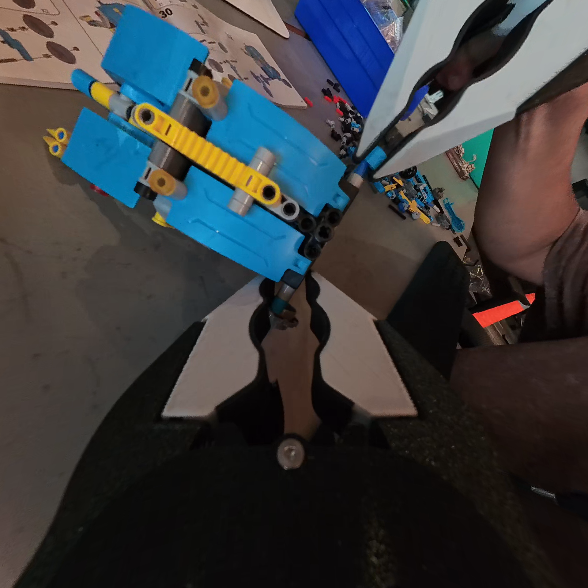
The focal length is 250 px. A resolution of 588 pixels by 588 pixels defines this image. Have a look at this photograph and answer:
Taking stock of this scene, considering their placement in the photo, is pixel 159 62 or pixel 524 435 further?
pixel 524 435

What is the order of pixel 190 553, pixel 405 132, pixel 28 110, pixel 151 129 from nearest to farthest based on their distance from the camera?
pixel 190 553 < pixel 151 129 < pixel 28 110 < pixel 405 132

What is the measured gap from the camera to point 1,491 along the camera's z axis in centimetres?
9.1

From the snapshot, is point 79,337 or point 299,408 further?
point 299,408

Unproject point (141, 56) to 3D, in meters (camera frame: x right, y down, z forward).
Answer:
(-0.056, -0.087, 0.090)

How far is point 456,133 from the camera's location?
0.116m

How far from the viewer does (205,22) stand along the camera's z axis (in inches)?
10.77

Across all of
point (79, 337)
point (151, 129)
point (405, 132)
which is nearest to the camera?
point (151, 129)

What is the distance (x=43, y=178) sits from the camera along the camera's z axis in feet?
0.449

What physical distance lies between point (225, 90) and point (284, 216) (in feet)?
0.157

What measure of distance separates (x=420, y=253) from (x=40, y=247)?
0.473 meters

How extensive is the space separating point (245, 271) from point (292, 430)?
0.396 ft

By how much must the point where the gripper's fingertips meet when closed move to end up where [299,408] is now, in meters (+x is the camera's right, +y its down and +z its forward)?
(0.004, 0.098, 0.026)

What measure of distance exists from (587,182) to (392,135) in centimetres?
164.7

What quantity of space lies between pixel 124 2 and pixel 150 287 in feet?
0.807

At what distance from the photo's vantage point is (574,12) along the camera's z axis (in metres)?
0.097

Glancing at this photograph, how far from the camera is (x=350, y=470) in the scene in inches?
1.93

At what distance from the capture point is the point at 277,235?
0.101m

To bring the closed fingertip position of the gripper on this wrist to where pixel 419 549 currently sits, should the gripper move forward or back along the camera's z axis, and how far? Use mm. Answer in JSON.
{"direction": "back", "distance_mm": 113}

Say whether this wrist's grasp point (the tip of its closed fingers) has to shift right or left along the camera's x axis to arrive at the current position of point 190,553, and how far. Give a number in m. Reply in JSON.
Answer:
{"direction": "left", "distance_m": 0.016}

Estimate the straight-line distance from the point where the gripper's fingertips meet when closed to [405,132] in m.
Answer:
0.813

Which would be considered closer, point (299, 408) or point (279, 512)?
point (279, 512)

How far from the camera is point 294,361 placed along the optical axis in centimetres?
19.2

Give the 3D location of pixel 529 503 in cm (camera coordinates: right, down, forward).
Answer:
(21.2, 18.8, 22.2)

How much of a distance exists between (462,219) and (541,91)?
0.783 meters

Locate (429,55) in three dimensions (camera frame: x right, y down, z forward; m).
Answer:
(0.058, -0.102, 0.106)

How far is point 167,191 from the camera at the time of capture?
87mm
